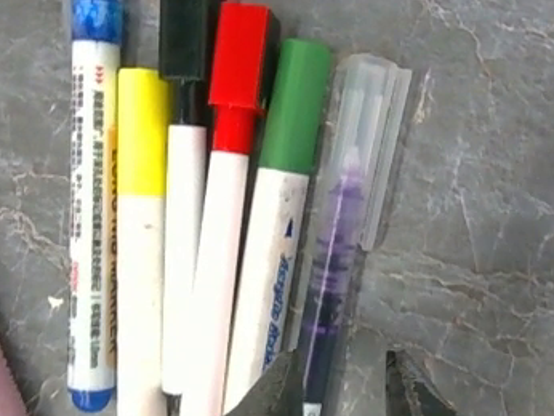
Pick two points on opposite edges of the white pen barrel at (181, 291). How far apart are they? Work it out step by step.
Physical span ≈ 6.6 cm
Edge pixels: (178, 394), (187, 125)
Span in pixels = √((187 - 178)² + (394 - 125)²) = 269 px
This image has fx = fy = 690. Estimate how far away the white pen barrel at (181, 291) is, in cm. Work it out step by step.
Distance from the camera = focal length × physical span / span in pixels = 690 × 6.6 / 269 = 16.9 cm
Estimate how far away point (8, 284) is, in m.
0.19
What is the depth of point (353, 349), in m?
0.18
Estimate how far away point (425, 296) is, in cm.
17.2
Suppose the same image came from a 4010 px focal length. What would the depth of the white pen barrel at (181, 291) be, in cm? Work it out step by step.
Distance from the camera = focal length × physical span / span in pixels = 4010 × 6.6 / 269 = 98.4 cm
